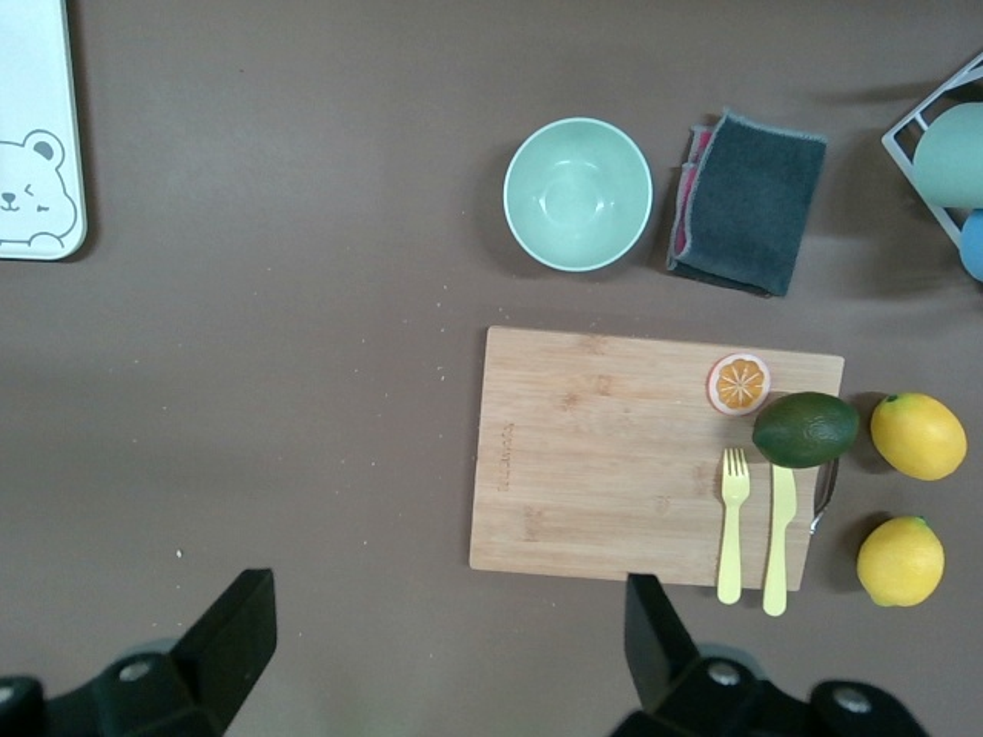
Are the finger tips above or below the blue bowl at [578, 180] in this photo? Below.
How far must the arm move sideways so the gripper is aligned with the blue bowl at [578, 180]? 86 millimeters to the right.
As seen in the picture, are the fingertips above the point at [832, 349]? No.
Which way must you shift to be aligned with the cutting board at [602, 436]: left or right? Right.
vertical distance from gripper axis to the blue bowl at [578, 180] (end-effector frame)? 183 millimeters up.
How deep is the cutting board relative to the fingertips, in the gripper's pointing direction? 387 millimeters.
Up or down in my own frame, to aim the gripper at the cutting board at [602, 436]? Down.
